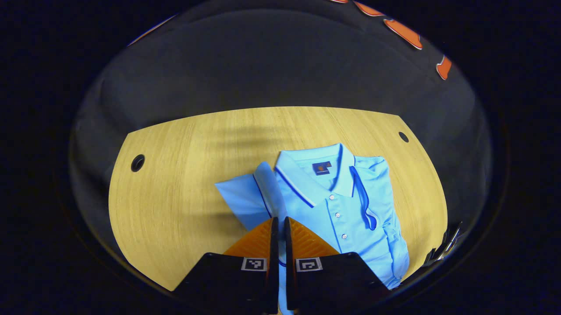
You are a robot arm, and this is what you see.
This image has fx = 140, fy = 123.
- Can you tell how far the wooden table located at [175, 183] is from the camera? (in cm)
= 21.6
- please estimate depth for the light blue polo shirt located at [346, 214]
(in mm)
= 214
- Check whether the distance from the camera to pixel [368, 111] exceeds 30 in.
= nope
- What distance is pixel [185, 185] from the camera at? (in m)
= 0.218
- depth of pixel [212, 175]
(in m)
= 0.237
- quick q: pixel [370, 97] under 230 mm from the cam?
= nope
